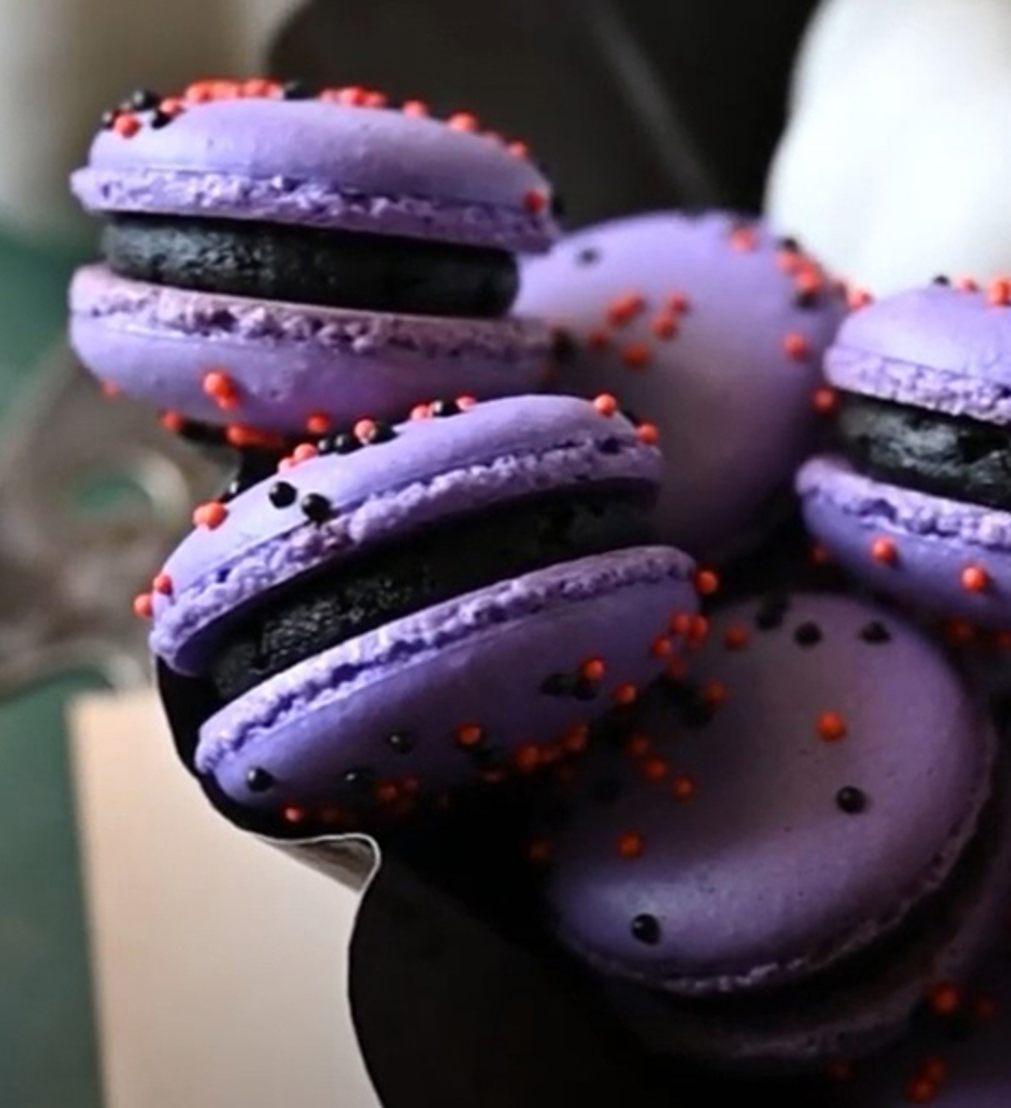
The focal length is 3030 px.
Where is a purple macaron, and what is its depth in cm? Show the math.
Location: (418, 609)
Edges: (167, 704), (646, 515)
Apparent size = √((646 − 167)² + (704 − 515)²) = 515 px
Real size ≈ 4.3 cm
Distance = focal length × real size / apparent size = 3030 × 4.3 / 515 = 25.3 cm
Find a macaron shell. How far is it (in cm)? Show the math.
Location: (390, 503)
Edges: (156, 592), (620, 418)
Apparent size = √((620 − 156)² + (592 − 418)²) = 496 px
Real size ≈ 4.1 cm
Distance = focal length × real size / apparent size = 3030 × 4.1 / 496 = 25.0 cm
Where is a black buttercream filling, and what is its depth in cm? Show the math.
Location: (420, 579)
Edges: (212, 665), (646, 494)
Apparent size = √((646 − 212)² + (665 − 494)²) = 466 px
Real size ≈ 3.9 cm
Distance = focal length × real size / apparent size = 3030 × 3.9 / 466 = 25.4 cm
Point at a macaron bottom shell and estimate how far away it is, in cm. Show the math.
Location: (451, 689)
Edges: (203, 774), (696, 596)
Apparent size = √((696 − 203)² + (774 − 596)²) = 524 px
Real size ≈ 4.4 cm
Distance = focal length × real size / apparent size = 3030 × 4.4 / 524 = 25.4 cm
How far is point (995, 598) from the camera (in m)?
0.267
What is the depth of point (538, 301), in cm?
32.0
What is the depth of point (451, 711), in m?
0.250
